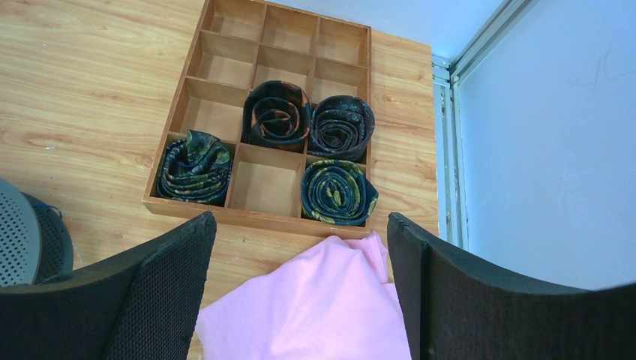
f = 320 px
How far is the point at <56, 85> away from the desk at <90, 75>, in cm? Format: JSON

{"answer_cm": 4.2}

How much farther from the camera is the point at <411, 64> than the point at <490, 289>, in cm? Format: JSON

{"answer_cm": 51.9}

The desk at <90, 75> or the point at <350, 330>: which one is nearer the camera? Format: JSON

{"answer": "point at <350, 330>"}

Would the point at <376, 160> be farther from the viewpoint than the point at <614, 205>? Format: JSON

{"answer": true}

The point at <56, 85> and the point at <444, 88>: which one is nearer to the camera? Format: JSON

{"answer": "point at <56, 85>"}

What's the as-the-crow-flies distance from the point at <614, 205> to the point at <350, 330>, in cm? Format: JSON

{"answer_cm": 29.9}

